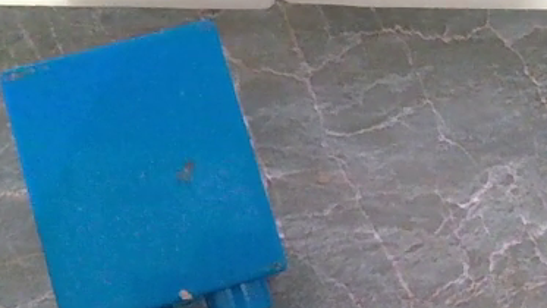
Is the small blue plastic brick at x=153, y=214 wider than what fits between fingers that open to 1 centimeter? True or false? -> True
To be horizontally centred in the wrist-camera photo, does the small blue plastic brick at x=153, y=214 need to move right or left? -> Right
